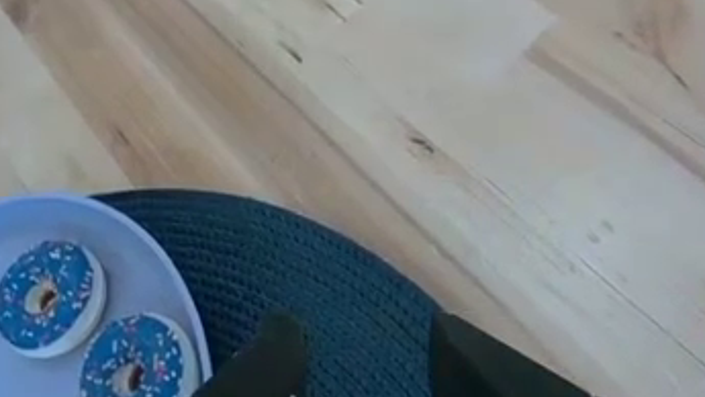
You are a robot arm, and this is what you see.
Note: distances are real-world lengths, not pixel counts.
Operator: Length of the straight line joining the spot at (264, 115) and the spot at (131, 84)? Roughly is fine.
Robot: around 77 mm
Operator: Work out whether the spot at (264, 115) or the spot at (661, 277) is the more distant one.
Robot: the spot at (264, 115)
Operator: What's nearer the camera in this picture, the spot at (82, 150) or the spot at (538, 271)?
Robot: the spot at (538, 271)
